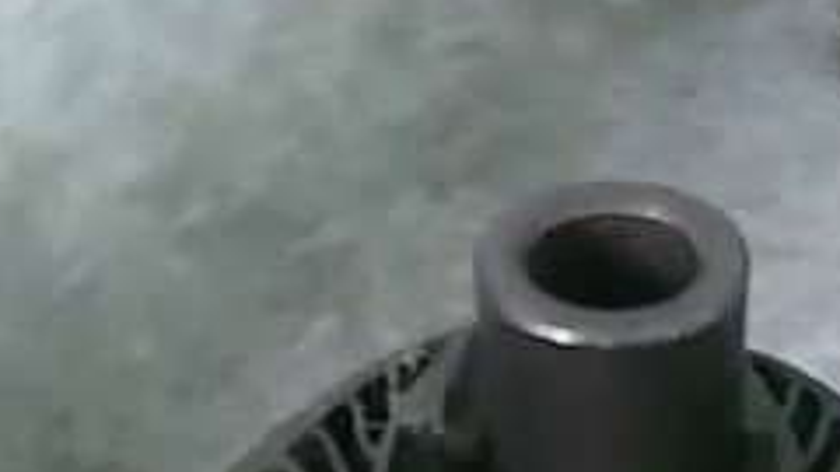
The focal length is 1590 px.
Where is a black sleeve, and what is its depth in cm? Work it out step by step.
Pixel: (607, 459)
Endpoints: (445, 433), (742, 451)
Size in the image = √((742 - 445)² + (451 - 433)²) = 298 px
Real size ≈ 2.2 cm
Depth = focal length · real size / size in the image = 1590 · 2.2 / 298 = 11.7 cm
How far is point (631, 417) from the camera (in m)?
0.109
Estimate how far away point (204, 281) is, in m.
0.242
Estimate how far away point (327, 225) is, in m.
0.242
